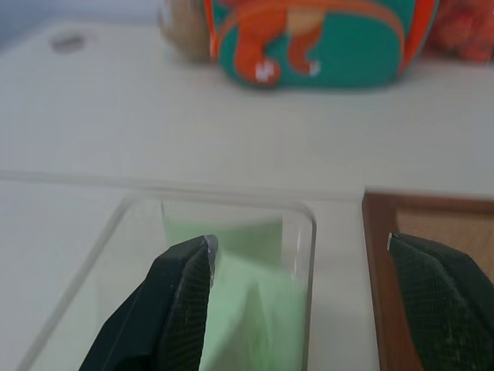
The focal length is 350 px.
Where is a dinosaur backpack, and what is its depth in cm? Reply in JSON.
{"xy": [310, 43], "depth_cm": 34.0}
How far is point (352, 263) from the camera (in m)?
0.21
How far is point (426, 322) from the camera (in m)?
0.08
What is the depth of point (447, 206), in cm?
23.6
